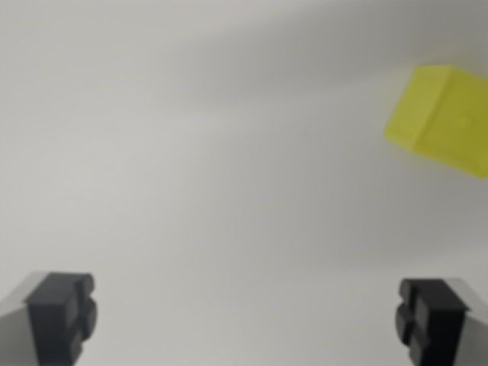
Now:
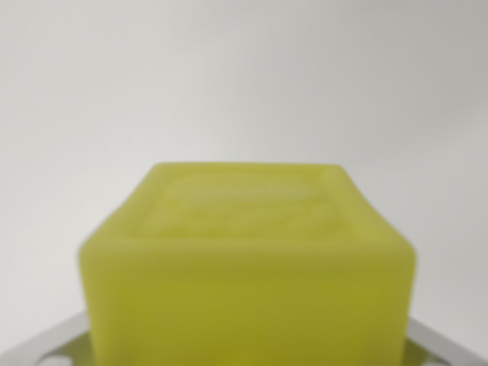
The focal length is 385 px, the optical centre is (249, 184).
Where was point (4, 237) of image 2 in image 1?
[65, 135]
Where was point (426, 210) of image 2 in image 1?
out of view
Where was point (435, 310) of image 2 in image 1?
out of view
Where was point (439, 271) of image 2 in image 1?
out of view
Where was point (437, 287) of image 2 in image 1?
out of view
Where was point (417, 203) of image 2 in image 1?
out of view
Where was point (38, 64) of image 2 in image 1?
out of view
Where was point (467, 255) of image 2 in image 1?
out of view
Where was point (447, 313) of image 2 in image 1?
out of view
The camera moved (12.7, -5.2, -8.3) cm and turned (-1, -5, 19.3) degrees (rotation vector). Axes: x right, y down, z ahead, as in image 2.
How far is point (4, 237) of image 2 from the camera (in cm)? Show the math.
Same point in image 1: (65, 135)
Lens distortion: small
Corrected for the turn = (65, 135) rotated by (1, 5, -19.3) degrees = (97, 186)
Shift in x = 97 - 4 = 93 px
Pixels from centre = 97 - 249 = -152 px
Depth = (focal length × move right - pixels from centre × move ahead) / shift = (385 × 12.7 - (-152) × (-8.3)) / 93 = (4889.5 - 1261.6) / 93 = 3627.9 / 93 = 39.0 cm
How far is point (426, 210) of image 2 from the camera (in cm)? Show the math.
Same point in image 1: out of view, so can't triangulate
Estimated depth ≈ 37.5 cm
